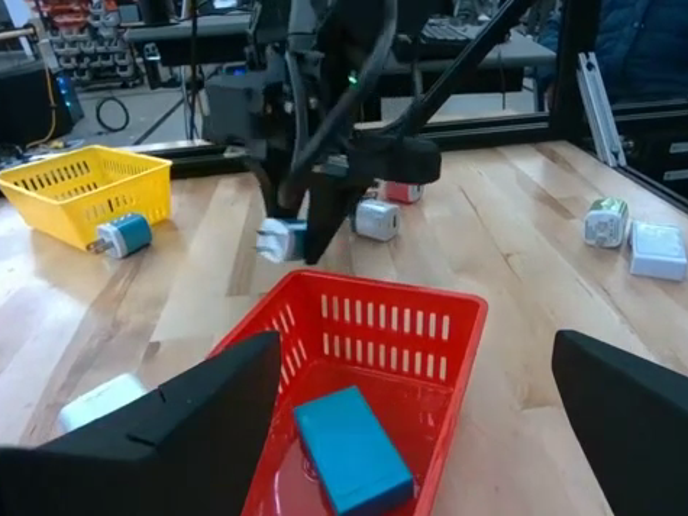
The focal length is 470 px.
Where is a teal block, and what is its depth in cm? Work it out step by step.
Position in the image: (349, 450)
Edges: (318, 471), (389, 439)
Apparent span = √((389 - 318)² + (471 - 439)²) = 78 px
Actual span ≈ 3.4 cm
Distance from the camera = focal length × actual span / apparent span = 470 × 3.4 / 78 = 20.5 cm
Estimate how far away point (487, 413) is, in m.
0.247
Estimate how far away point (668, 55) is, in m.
1.059
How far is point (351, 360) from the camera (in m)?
0.275
